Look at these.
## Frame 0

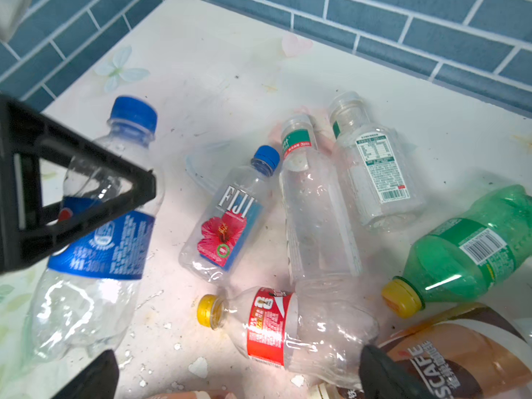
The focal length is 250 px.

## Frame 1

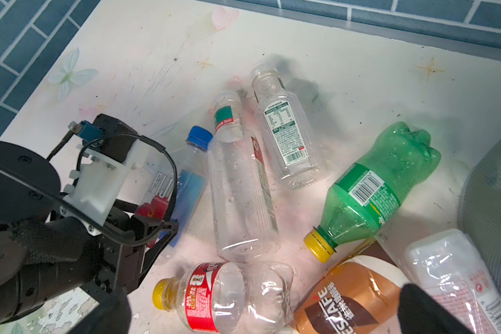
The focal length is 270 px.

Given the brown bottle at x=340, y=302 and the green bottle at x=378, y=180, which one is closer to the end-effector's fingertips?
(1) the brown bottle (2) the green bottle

(1)

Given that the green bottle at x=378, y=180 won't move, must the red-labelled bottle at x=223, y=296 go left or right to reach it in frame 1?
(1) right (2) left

(1)

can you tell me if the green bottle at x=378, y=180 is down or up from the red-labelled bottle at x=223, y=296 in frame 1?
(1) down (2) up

(2)

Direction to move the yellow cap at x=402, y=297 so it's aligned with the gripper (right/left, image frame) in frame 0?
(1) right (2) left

(2)

